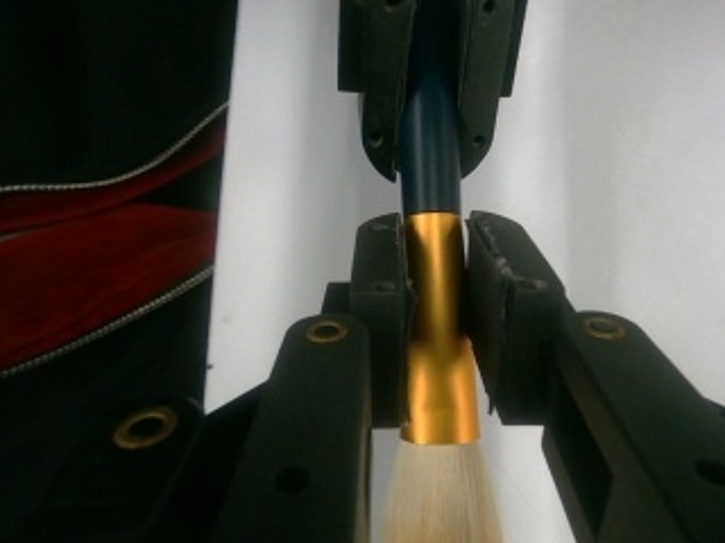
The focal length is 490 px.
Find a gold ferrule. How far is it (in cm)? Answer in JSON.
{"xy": [442, 399], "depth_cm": 8.7}
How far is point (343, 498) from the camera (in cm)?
4.5
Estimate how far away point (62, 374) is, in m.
0.194
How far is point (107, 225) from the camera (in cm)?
19.6
